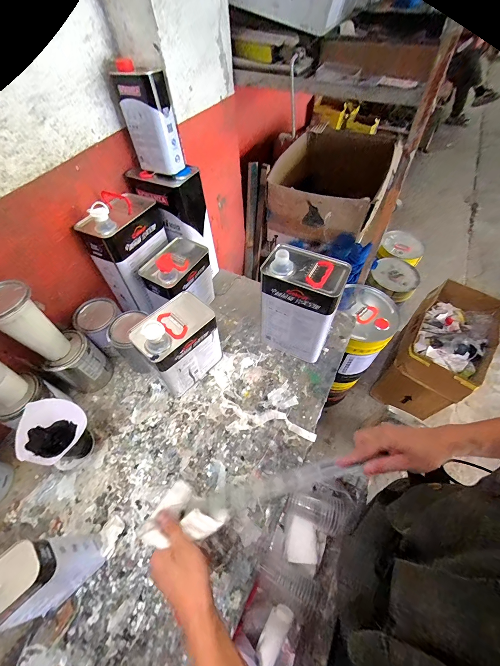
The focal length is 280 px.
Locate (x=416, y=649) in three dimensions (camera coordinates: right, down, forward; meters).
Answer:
(0.152, 0.288, 0.252)

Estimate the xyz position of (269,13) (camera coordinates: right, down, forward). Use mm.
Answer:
(46, -766, 665)

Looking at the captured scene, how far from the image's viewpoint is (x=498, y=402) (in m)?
1.413

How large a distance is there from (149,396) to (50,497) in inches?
10.43

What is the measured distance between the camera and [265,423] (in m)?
0.633

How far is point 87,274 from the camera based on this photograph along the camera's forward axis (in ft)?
2.307

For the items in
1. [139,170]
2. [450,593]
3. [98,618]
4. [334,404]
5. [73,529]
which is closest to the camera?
[450,593]

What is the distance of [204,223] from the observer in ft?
2.467

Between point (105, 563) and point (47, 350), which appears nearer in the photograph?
point (105, 563)

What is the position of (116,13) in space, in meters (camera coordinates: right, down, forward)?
(-0.244, -0.583, 0.506)

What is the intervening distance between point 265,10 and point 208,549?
1181 millimetres

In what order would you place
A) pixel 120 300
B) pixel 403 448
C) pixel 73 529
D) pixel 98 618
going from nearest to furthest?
1. pixel 403 448
2. pixel 98 618
3. pixel 73 529
4. pixel 120 300

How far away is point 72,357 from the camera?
60.8 cm

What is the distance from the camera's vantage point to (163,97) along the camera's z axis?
0.560 m

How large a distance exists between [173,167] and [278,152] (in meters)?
0.385

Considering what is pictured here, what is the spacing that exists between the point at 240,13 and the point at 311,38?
0.211m

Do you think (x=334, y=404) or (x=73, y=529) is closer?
(x=73, y=529)

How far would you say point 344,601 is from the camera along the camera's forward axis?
0.400 meters

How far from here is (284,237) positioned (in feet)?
3.452

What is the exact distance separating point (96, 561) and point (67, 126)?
2.658ft

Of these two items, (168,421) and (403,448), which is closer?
(403,448)

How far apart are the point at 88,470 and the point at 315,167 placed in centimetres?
124.5

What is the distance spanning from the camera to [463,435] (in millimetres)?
382
